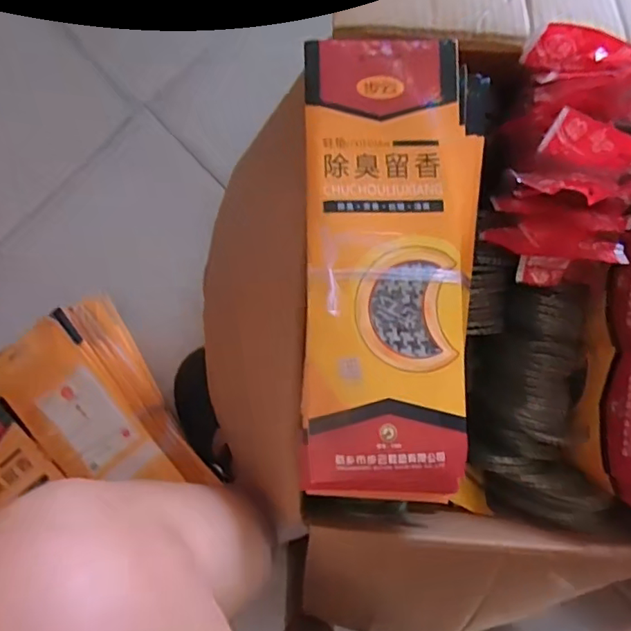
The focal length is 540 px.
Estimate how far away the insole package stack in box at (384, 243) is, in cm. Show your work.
Opposite edges: (396, 37), (390, 501)
True span ≈ 32.0 cm
Span in the image = √((396 − 390)² + (501 − 37)²) = 464 px
Depth = focal length × true span / span in the image = 540 × 32.0 / 464 = 37.2 cm
